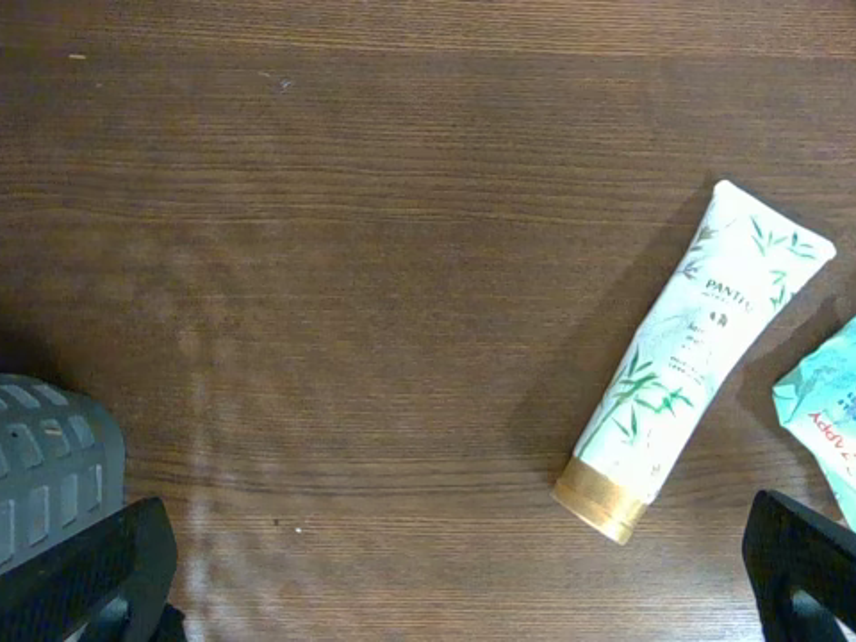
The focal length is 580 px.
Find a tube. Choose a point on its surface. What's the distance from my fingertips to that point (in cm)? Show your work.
Where the fingertips would meet: at (458, 527), depth ~ 9.5 cm
Tube: at (753, 259), depth ~ 32.7 cm
Ahead = object depth - fingertip depth = 32.7 - 9.5 = 23.2 cm
Right of the fingertips ~ 16.5 cm
Down from the fingertips ~ -7.0 cm
Straight-line distance = sqrt(ahead**2 + right**2 + down**2) = sqrt(23.2**2 + 16.5**2 + (-7.0)**2) = 29.3 cm
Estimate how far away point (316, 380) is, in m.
0.347
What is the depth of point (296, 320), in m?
0.348
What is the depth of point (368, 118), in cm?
35.2
